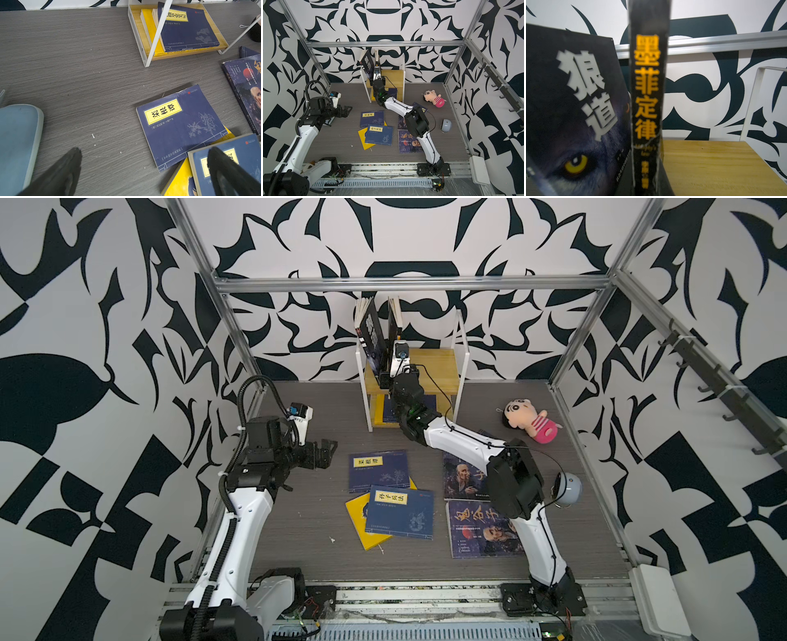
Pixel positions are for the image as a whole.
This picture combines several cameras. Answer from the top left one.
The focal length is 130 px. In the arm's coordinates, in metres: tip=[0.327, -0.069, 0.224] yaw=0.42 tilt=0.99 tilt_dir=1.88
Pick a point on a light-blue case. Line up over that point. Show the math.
Light-blue case: at (4, 147)
Where the gripper would land: (125, 159)
Offset right in the picture ~ -0.199 m
Offset up in the picture ~ 0.019 m
Picture right, in the arm's axes = (cos(yaw), sin(yaw)) = (cos(0.42), sin(0.42)) = (0.913, 0.408)
Picture up, in the arm's axes = (-sin(yaw), cos(yaw)) = (-0.408, 0.913)
Move = offset right * picture right + offset up * picture up = -0.199 * (0.913, 0.408) + 0.019 * (-0.408, 0.913) = (-0.189, -0.064) m
Target = tip + move = (0.327, -0.069) + (-0.189, -0.064) = (0.138, -0.133) m
Length of the move = sqrt((-0.189)**2 + (-0.064)**2) = 0.200 m
Lined up to begin with (within 0.02 m)? 0.200 >= 0.02, so no
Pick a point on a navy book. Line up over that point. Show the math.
Navy book: at (187, 28)
Where the gripper would land: (125, 159)
Offset right in the picture ~ 0.159 m
Offset up in the picture ~ 0.315 m
Picture right, in the arm's axes = (cos(yaw), sin(yaw)) = (cos(0.42), sin(0.42)) = (0.913, 0.408)
Picture up, in the arm's axes = (-sin(yaw), cos(yaw)) = (-0.408, 0.913)
Move = offset right * picture right + offset up * picture up = 0.159 * (0.913, 0.408) + 0.315 * (-0.408, 0.913) = (0.017, 0.352) m
Target = tip + move = (0.327, -0.069) + (0.017, 0.352) = (0.344, 0.283) m
Length of the move = sqrt(0.017**2 + 0.352**2) = 0.352 m
Lined up to begin with (within 0.02 m)? 0.352 >= 0.02, so no
